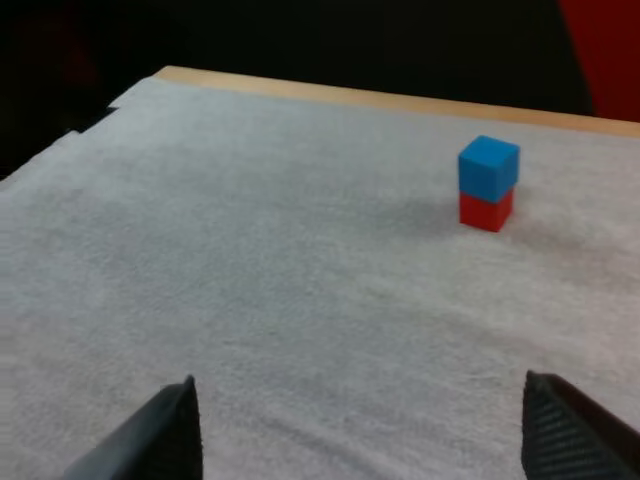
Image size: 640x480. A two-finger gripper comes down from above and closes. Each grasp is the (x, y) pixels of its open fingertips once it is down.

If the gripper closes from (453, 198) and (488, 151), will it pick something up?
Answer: Yes

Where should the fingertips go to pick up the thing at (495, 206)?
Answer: [[457, 169], [519, 188]]

